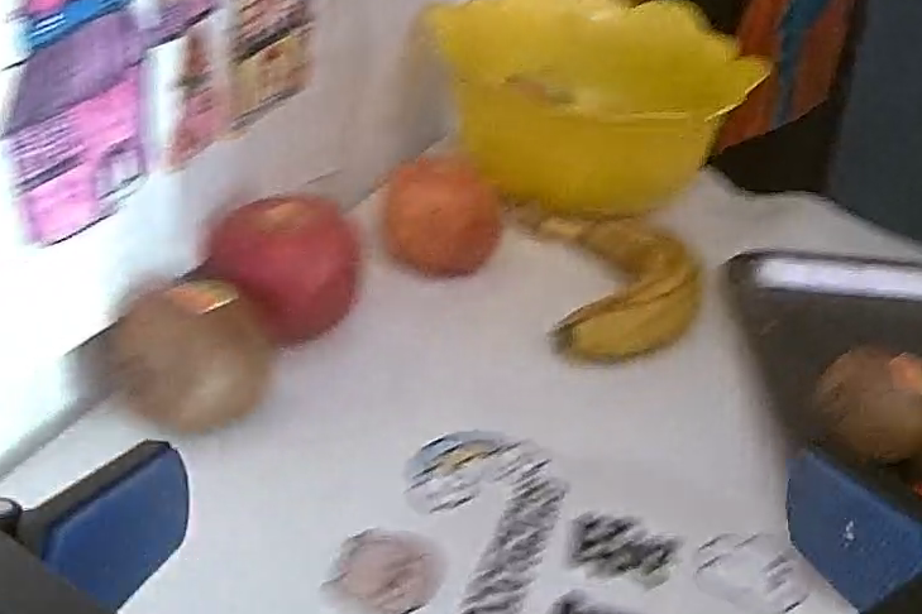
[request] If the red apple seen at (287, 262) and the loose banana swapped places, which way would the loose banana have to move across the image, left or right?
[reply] left
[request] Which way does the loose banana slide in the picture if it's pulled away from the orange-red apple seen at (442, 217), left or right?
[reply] right
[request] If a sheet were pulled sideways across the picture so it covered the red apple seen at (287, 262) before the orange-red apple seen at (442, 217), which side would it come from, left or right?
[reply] left
